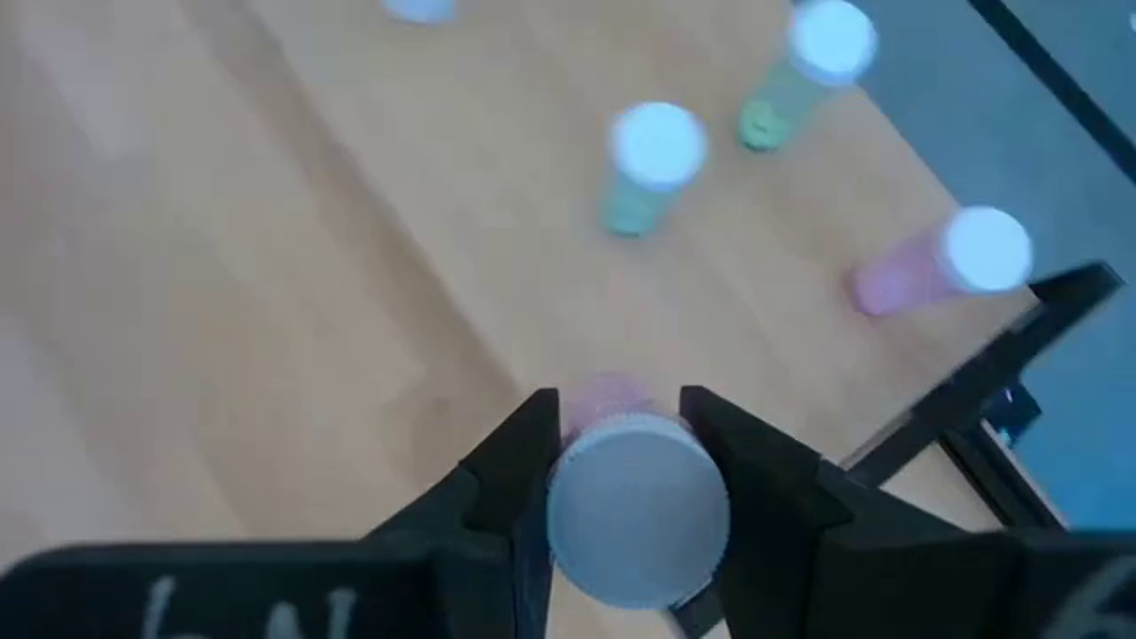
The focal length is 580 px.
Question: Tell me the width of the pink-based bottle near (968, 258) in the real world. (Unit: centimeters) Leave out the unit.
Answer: 2.3

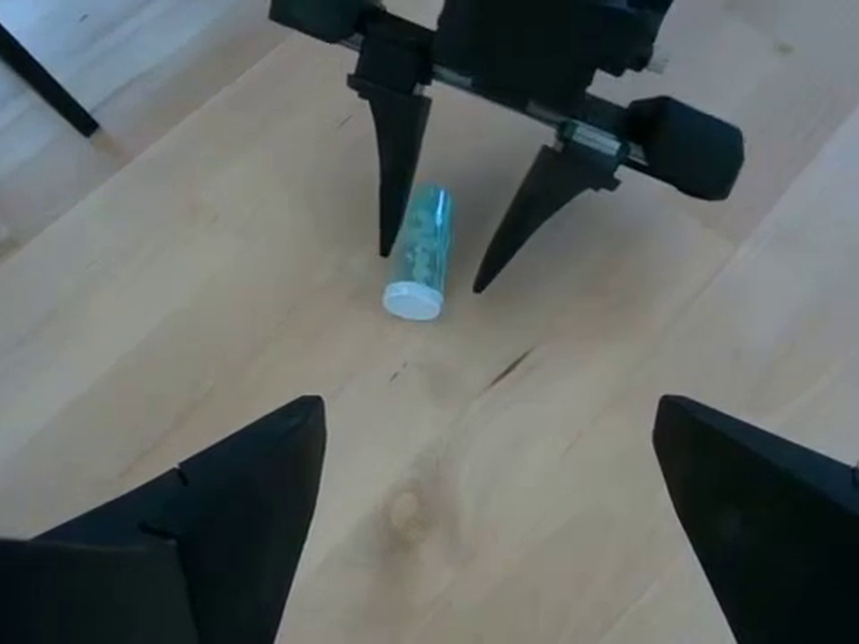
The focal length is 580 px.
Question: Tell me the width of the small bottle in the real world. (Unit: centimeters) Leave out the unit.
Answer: 2.6

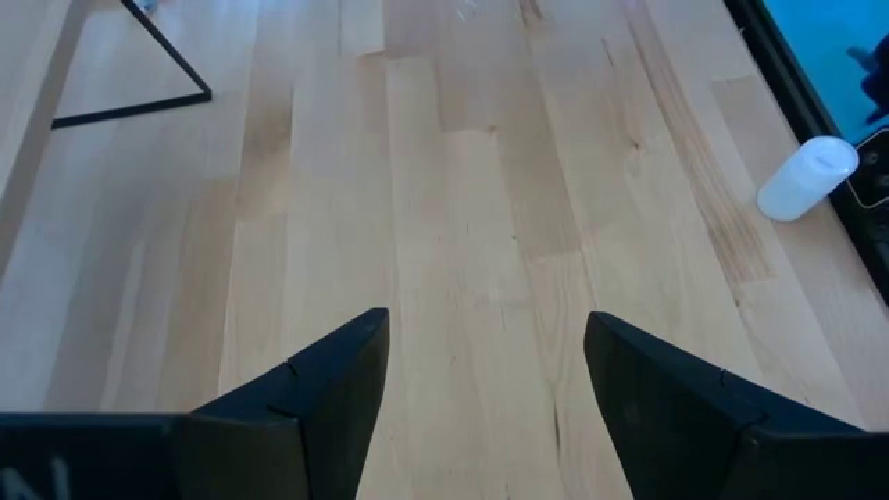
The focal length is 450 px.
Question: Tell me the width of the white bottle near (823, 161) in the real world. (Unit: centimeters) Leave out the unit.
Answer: 3.3

